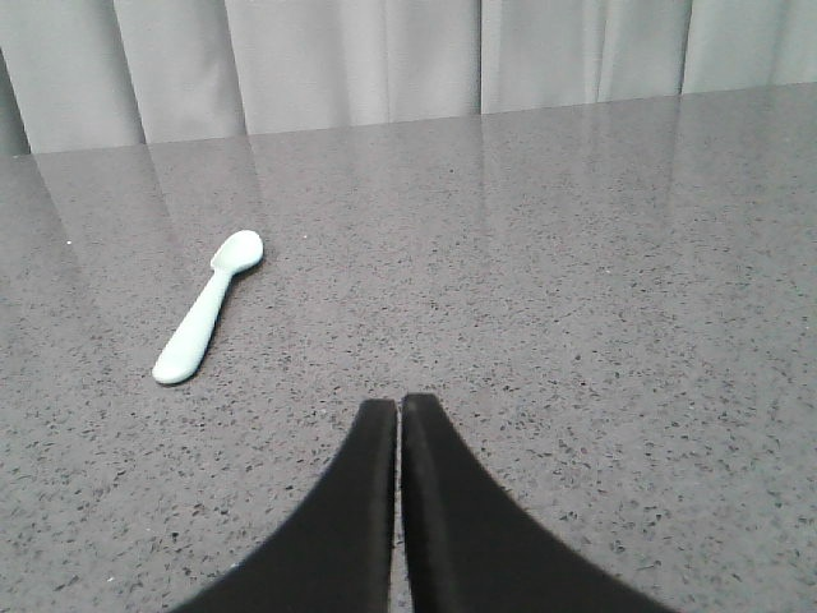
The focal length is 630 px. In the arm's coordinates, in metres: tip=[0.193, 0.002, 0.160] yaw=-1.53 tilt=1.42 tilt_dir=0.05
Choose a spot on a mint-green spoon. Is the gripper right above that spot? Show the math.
Mint-green spoon: pixel (207, 308)
Where the gripper would land: below the picture
Error right in the picture ≈ -0.107 m
Error up in the picture ≈ 0.215 m
Picture right, in the arm's axes = (cos(yaw), sin(yaw)) = (cos(-1.53), sin(-1.53)) = (0.041, -0.999)
Picture up, in the arm's axes = (-sin(yaw), cos(yaw)) = (0.999, 0.041)
Move = error right · picture right + error up · picture up = -0.107 · (0.041, -0.999) + 0.215 · (0.999, 0.041) = (0.210, 0.116) m
Goal = tip + move = (0.193, 0.002) + (0.210, 0.116) = (0.403, 0.118) m
Length of the move = √(0.210² + 0.116²) = 0.240 m
Lined up (within 0.02 m)? 0.240 ≥ 0.02, so no
